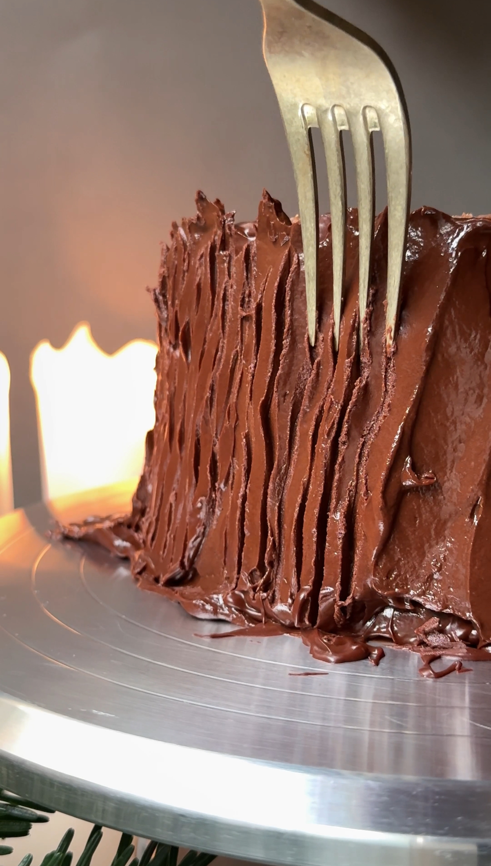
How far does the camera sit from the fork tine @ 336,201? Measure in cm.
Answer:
Approximately 25.1 cm
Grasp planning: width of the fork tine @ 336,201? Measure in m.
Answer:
Approximately 0.003 m
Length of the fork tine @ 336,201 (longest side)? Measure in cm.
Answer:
Approximately 5.4 cm
